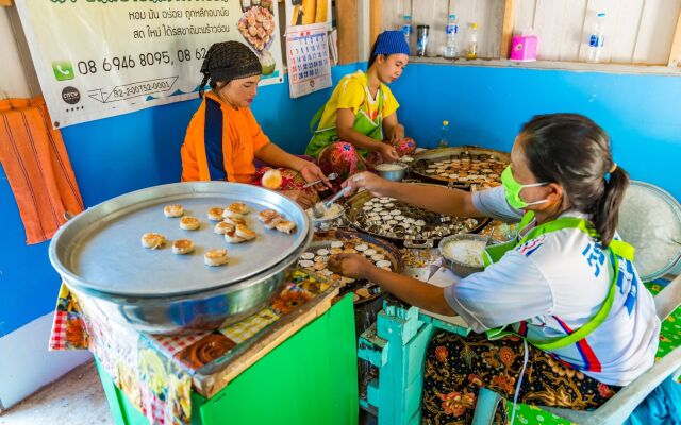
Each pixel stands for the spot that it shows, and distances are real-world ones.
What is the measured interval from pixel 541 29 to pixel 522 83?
1.52 ft

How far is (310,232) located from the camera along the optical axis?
1.32 m

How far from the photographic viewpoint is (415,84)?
452 cm

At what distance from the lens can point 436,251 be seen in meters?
2.27

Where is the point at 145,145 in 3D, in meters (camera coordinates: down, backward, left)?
(-0.44, -2.85, 1.27)

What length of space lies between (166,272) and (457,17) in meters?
3.86

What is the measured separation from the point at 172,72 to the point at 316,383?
226 centimetres

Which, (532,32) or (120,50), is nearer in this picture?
(120,50)

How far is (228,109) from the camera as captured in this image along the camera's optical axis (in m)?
2.77

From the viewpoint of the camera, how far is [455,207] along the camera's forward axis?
214cm

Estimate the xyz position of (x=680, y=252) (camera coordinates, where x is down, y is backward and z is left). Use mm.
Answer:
(227, -2488, -1936)

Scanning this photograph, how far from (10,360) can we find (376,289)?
7.07ft

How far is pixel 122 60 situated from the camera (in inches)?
101

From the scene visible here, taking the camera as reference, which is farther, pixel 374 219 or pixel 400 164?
pixel 400 164

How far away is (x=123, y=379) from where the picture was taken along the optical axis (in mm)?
1436

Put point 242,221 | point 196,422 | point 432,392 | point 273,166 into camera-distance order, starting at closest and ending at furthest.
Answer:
point 196,422
point 242,221
point 432,392
point 273,166

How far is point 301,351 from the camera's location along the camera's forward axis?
56.5 inches

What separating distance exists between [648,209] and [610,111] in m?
1.33

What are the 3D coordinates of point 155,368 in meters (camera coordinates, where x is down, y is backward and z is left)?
(0.44, -1.25, 0.53)

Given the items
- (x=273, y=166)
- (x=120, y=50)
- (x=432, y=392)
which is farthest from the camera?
(x=273, y=166)

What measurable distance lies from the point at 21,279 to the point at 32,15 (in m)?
1.40

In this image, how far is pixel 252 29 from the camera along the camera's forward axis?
11.0 ft

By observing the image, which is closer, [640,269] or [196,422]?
[196,422]
